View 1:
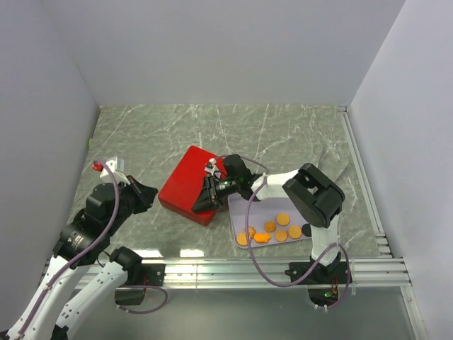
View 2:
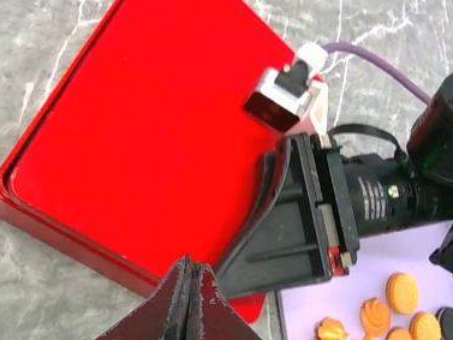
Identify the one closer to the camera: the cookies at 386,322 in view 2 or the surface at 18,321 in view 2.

The surface at 18,321 in view 2

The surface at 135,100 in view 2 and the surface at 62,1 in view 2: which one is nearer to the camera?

The surface at 135,100 in view 2

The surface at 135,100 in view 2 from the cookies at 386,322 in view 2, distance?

369 millimeters

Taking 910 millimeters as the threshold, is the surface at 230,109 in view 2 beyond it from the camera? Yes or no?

No

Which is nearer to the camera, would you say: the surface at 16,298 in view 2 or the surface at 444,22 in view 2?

The surface at 16,298 in view 2

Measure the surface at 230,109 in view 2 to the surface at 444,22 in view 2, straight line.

527 millimeters

